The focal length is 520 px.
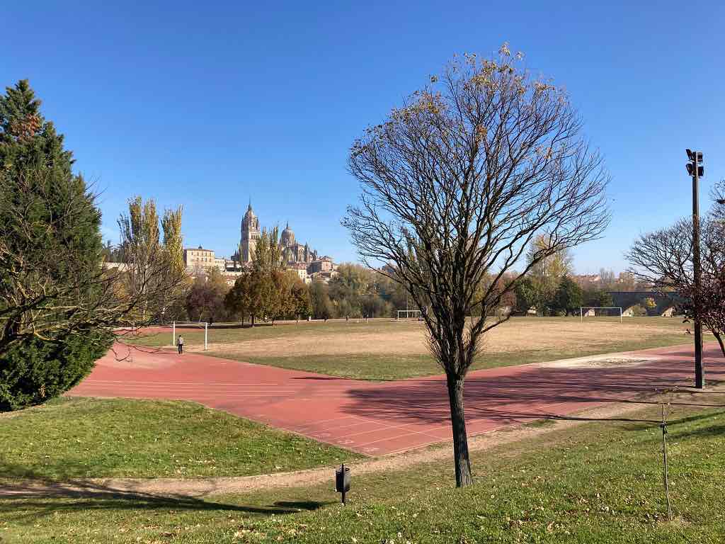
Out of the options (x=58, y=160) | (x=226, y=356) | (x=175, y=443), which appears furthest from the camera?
(x=226, y=356)

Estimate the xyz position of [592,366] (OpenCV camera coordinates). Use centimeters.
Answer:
(1321, 544, 3016)

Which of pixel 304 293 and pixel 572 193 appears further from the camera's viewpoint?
pixel 304 293

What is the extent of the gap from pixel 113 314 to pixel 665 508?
26.9 ft

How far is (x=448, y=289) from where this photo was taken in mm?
9570

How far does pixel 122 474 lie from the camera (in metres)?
11.8

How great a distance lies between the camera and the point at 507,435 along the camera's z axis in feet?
48.1

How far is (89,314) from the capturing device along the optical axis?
8.02 m

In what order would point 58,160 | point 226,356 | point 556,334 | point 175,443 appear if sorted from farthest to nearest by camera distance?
point 556,334 > point 226,356 > point 58,160 > point 175,443

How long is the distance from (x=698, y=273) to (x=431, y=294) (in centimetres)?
952

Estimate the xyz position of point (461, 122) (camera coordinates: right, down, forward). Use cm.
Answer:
(178, -268, 944)

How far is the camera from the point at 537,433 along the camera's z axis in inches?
584

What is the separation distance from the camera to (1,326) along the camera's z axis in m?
8.37

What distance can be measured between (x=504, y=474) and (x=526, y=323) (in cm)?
7140

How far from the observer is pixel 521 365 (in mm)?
30953

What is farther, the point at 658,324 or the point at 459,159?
the point at 658,324

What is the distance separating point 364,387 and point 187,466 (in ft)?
37.9

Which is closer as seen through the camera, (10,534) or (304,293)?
(10,534)

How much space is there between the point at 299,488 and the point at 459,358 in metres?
4.39

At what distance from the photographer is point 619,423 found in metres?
15.6

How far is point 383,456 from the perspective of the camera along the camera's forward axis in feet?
42.3

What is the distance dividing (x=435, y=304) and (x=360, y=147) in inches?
131

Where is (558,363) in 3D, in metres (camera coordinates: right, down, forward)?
(11.97, 5.56, 32.06)
